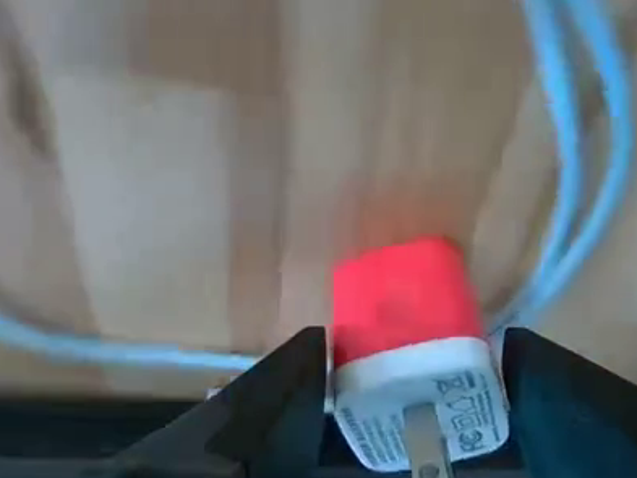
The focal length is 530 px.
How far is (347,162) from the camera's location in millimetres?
110

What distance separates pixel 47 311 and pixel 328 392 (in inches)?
3.18

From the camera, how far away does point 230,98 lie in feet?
0.336

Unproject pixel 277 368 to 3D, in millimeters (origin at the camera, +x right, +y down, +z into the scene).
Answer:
(-6, 20, 83)

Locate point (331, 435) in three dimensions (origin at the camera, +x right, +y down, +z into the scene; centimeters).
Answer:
(0.4, 5.7, 15.2)

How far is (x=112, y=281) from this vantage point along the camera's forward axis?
13.1 cm

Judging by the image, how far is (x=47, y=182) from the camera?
11.4cm

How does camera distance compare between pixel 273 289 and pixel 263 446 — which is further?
pixel 273 289

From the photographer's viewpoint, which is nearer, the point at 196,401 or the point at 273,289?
the point at 273,289

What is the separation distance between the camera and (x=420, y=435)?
0.313ft

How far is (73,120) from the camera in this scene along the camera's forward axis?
0.106m

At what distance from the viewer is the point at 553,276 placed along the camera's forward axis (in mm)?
122

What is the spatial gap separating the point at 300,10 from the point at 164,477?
0.255 ft

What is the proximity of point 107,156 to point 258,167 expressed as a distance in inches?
1.19

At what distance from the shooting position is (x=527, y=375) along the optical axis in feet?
0.286

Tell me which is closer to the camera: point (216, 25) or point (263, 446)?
point (263, 446)

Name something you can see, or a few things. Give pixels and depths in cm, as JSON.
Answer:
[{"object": "red-and-white adapter", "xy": [399, 311], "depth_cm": 10.3}]
